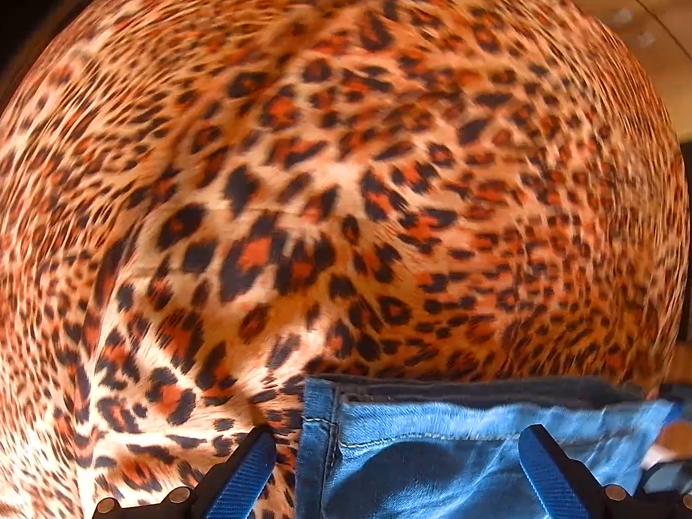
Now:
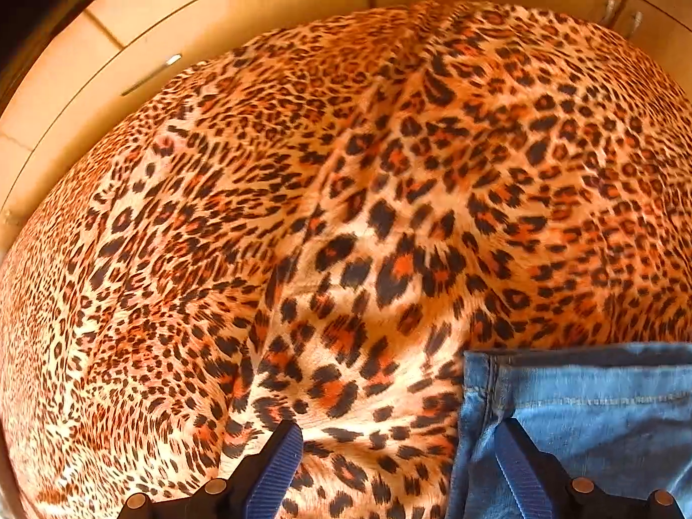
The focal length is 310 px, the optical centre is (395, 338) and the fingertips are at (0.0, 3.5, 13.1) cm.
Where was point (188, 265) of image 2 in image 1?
[45, 228]
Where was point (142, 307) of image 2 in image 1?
[8, 272]
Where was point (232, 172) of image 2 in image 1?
[107, 111]
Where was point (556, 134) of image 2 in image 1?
[503, 114]
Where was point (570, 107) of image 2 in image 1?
[534, 90]
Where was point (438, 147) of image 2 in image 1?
[347, 101]
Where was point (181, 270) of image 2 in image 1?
[39, 233]
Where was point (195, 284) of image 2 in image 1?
[49, 252]
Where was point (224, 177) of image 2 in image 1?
[99, 117]
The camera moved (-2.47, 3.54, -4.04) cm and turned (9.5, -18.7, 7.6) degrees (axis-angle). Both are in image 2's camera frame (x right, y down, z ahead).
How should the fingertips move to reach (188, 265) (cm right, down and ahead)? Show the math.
Same point in image 1: (45, 228)
Lens distortion: too large to triangulate
Depth by eye ≈ 19.9 cm
Right of the camera ≈ -16.4 cm
Down from the camera ≈ -5.8 cm
From the fingertips = (right, down, depth) - fingertips = (-16.4, -5.8, 19.9) - (0.0, 3.5, 13.1) = (-16.4, -9.3, 6.8) cm
Would the fingertips close on that exact spot? no
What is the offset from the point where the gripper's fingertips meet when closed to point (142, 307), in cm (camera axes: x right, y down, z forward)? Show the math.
Same point in image 1: (8, 272)
Lens distortion: large, but it mostly cancels out here
With the camera's turn undone = (8, 272) rotated by (-9.5, 18.7, -7.6) degrees = (197, 367)
Disparity in y = 367 - 307 = 60 px
Pixels from centre = 367 - 338 = 29 px
Depth = (focal length × move down - pixels from centre × move ahead) / disparity = (310 × 3.54 - 29 × (-4.04)) / 60 = (1097.4 - (-117.16)) / 60 = 1214.56 / 60 = 20.2 cm
Right of the camera ≈ -22.2 cm
Down from the camera ≈ -2.8 cm
From the fingertips = (right, down, depth) - fingertips = (-22.2, -2.8, 20.2) - (0.0, 3.5, 13.1) = (-22.2, -6.3, 7.1) cm
Would the fingertips close on that exact spot? no
